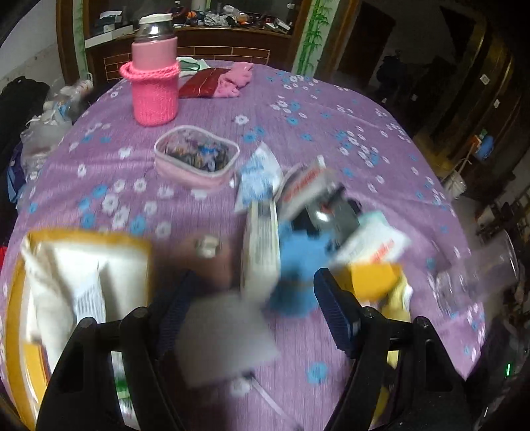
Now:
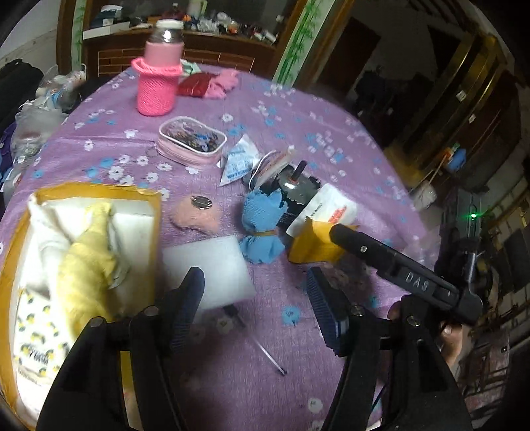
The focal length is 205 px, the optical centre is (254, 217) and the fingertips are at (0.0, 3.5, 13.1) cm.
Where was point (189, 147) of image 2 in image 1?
[192, 167]
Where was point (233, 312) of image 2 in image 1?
[250, 374]
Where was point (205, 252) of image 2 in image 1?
[217, 311]
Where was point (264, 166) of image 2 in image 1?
[289, 188]
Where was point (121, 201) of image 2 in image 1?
[110, 247]
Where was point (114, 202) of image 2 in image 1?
[104, 248]
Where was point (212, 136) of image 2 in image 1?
[221, 147]
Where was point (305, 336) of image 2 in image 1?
[330, 393]
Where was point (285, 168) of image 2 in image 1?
[318, 195]
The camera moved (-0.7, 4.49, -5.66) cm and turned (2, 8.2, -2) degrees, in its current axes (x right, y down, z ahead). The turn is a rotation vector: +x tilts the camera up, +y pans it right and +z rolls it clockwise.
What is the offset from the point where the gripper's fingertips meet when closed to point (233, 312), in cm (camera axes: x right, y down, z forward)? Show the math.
Match in image 1: (250, 374)
Lens distortion: too large to triangulate
Depth ≈ 18.6 cm
Right of the camera ≈ -2.1 cm
Down from the camera ≈ 9.3 cm
Offset = (right, down, depth) - fingertips = (-2.1, 9.3, 18.6) - (0.0, 3.5, 13.1) = (-2.1, 5.8, 5.5) cm
Between the fingers? no
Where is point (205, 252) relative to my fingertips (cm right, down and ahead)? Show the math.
Match in image 1: (217, 311)
Lens distortion: too large to triangulate
Depth ≈ 19.5 cm
Right of the camera ≈ -4.8 cm
Down from the camera ≈ 3.4 cm
Offset = (right, down, depth) - fingertips = (-4.8, 3.4, 19.5) - (0.0, 3.5, 13.1) = (-4.8, -0.1, 6.4) cm
Between the fingers? no
